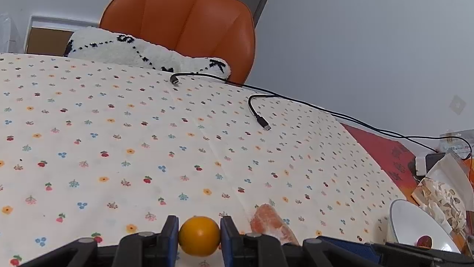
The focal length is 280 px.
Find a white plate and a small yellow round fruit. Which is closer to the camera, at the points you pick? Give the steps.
White plate: pixel (409, 223), depth ≈ 28.6 cm
Small yellow round fruit: pixel (200, 231), depth ≈ 13.4 cm
Compare the depths: 13.4 < 28.6
Answer: small yellow round fruit
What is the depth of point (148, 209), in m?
0.198
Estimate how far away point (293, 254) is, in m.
0.094
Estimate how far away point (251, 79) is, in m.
1.665
